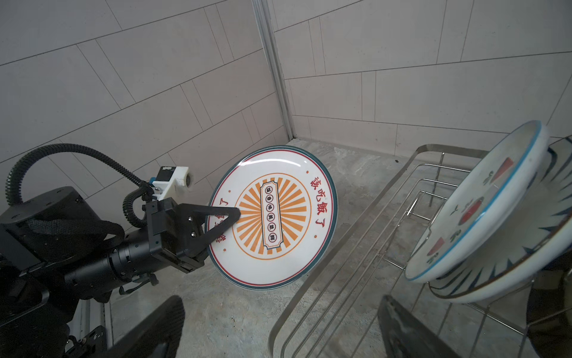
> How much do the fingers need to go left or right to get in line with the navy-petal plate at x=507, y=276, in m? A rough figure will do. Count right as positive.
+0.18
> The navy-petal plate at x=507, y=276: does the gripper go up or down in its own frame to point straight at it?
down
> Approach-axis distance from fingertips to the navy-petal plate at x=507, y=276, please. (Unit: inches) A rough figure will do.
2
